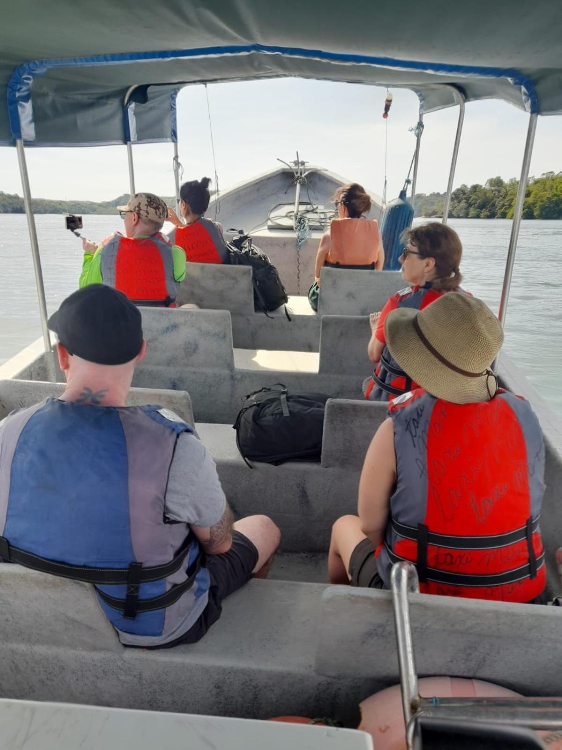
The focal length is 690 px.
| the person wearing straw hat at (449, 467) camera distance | 170 cm. |
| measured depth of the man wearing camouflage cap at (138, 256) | 371 cm. |
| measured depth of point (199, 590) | 184 cm. |
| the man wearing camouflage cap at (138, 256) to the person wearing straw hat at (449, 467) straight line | 250 cm. |
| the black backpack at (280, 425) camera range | 263 cm. |
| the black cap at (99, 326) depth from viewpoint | 160 cm. |
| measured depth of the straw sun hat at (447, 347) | 172 cm. |
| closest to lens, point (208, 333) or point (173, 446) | Point (173, 446). |
